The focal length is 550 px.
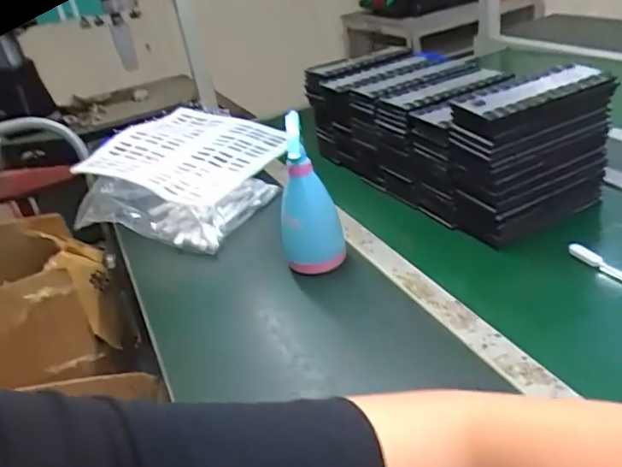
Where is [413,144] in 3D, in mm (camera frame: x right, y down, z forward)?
(146, -128, 791)

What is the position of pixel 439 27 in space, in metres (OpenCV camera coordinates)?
(0.475, -0.759, 2.042)

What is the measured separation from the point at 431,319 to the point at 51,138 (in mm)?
1141

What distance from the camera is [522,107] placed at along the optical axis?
2.143 ft

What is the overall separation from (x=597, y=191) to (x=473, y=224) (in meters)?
0.186

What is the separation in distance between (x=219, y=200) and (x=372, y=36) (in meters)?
1.737

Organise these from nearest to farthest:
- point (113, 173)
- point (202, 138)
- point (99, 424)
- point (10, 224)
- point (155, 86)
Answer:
point (99, 424), point (113, 173), point (202, 138), point (10, 224), point (155, 86)

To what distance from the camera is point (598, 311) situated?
0.605 metres

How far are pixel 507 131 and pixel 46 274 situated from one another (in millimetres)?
753

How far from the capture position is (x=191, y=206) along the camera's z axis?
84.5 centimetres

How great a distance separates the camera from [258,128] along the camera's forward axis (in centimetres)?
103.3

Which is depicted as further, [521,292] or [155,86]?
[155,86]

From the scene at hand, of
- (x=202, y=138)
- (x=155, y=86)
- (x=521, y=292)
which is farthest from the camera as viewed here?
(x=155, y=86)

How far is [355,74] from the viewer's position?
962 millimetres

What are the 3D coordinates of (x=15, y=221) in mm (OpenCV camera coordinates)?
(-600, -25, 1123)

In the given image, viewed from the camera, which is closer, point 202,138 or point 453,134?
point 453,134

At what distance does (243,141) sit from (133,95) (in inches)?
31.16

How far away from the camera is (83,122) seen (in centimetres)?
149.5

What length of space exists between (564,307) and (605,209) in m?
0.250

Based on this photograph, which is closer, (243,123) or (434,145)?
(434,145)

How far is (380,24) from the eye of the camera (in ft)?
7.421

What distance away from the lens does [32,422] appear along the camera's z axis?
0.201 meters

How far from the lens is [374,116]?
33.65 inches
